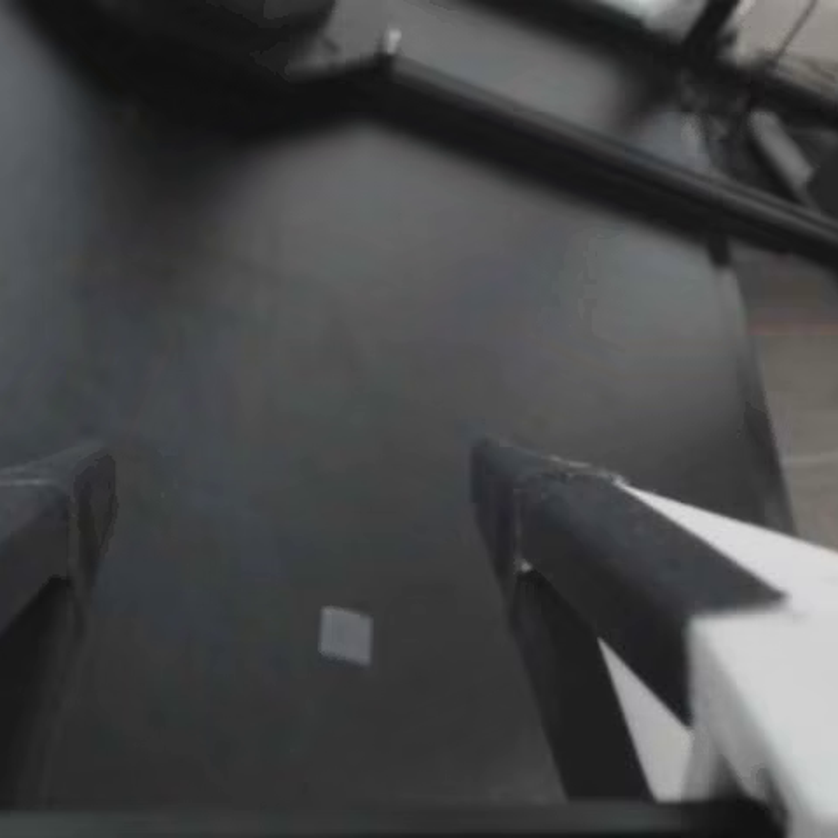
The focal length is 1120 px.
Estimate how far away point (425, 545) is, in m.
0.428
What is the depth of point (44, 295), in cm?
43.6
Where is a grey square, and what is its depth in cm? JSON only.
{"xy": [346, 632], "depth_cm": 39.2}
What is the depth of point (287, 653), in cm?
37.8
